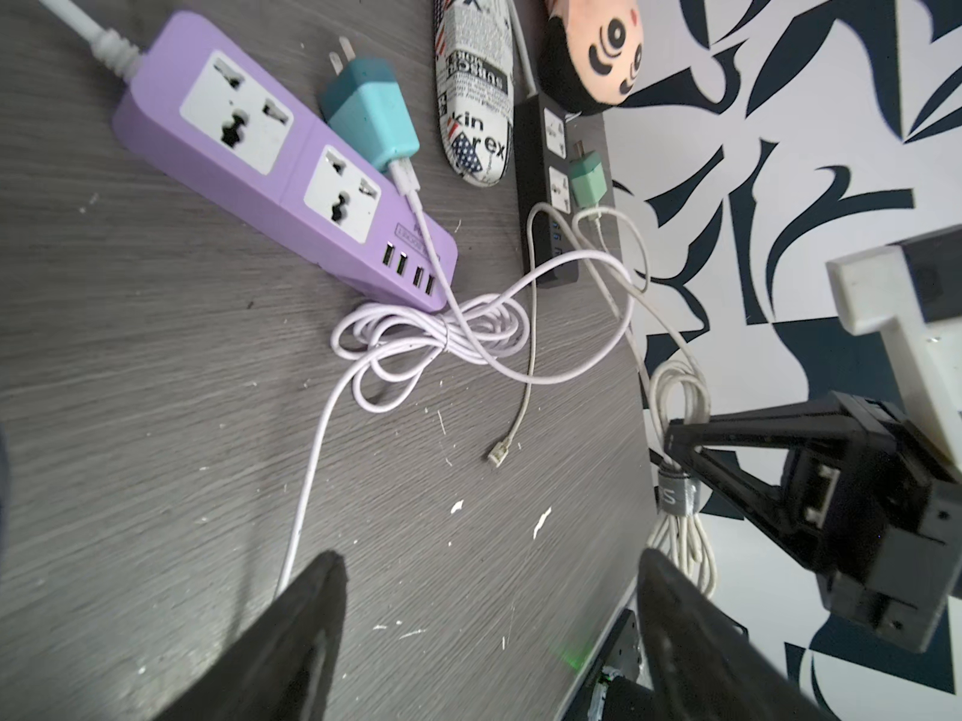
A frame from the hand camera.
Suppose the planner flips the frame vertically. Which side, left or right, holds the purple power strip? left
Trading the positions of the teal charger and the mint adapter, which of them, the mint adapter or the teal charger, moves to the left? the mint adapter
If x were measured leftward from the right edge, which of the purple power strip and the image centre would have the higher x, the object or the centre? the object
With only leftward moves allowed in the camera's view, which of the mint adapter or the teal charger should be moved to close the gap between them? the mint adapter
Suppose a depth-based mist overlay is applied to the picture. Which of the mint adapter or the purple power strip would be hidden more by the mist? the mint adapter
